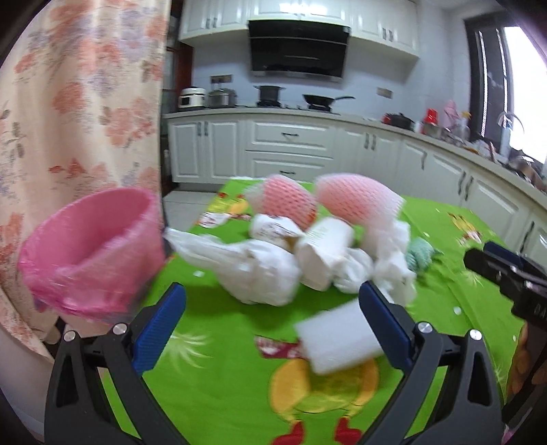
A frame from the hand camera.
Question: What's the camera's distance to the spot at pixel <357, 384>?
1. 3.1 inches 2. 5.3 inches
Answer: 2. 5.3 inches

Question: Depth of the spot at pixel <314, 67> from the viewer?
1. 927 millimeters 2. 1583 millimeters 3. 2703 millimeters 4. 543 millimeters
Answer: 2. 1583 millimeters

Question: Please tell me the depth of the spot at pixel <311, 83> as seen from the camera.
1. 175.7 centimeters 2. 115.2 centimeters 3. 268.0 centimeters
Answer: 1. 175.7 centimeters

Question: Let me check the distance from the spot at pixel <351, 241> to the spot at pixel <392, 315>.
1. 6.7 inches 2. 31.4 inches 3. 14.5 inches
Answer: 1. 6.7 inches

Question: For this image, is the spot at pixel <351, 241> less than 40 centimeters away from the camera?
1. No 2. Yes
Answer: 2. Yes

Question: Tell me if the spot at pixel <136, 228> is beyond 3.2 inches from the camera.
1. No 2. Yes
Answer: 2. Yes

